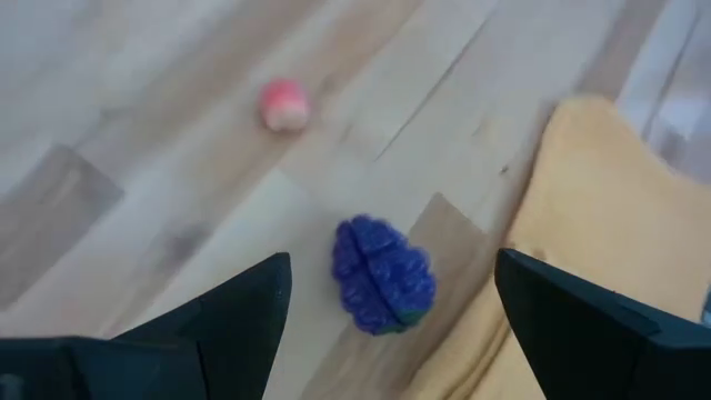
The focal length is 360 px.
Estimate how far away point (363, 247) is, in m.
0.177
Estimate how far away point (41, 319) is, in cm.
15.8
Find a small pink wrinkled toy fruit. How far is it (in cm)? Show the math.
Pixel: (282, 99)
Opposite edges: (284, 79), (284, 130)
Apparent span = 130 - 79 = 51 px
Real span ≈ 2.7 cm
Distance = focal length · real span / apparent span = 360 · 2.7 / 51 = 19.1 cm
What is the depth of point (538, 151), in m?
0.261
